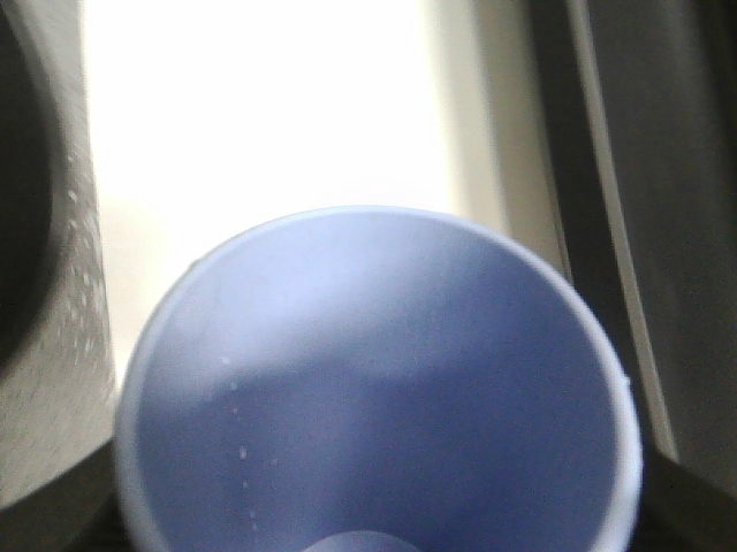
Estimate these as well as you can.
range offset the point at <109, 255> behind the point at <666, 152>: 13.6cm
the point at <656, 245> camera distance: 25.0cm
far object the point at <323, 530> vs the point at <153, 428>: the point at <323, 530>
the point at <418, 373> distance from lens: 13.4cm
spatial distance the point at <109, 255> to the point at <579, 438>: 36.8cm
